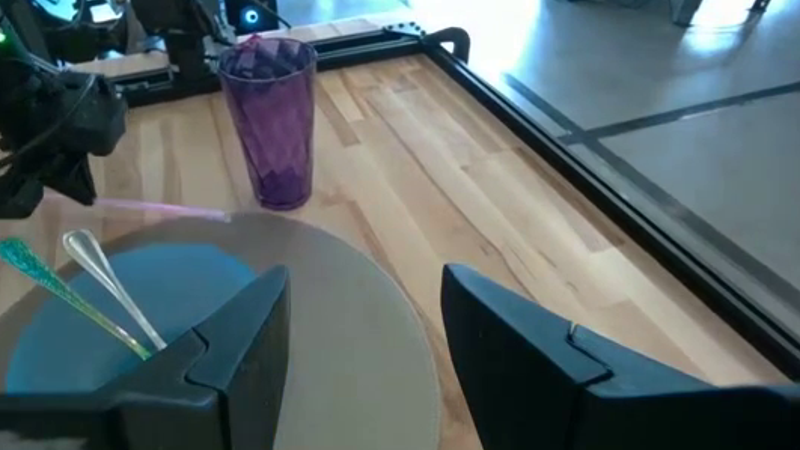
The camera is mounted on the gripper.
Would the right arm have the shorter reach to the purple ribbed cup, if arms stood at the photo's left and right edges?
no
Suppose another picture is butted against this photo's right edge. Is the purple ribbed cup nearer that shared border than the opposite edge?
no
